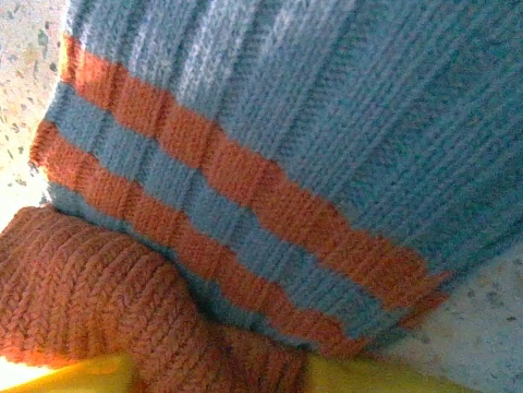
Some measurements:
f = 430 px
<question>Can you see if the teal sock at pixel (311,105) is left of the fingertips?</question>
<answer>nope</answer>
<question>Before grasping, in my camera's picture, do I need to go up or down to point straight at the teal sock at pixel (311,105)?</question>
<answer>up</answer>
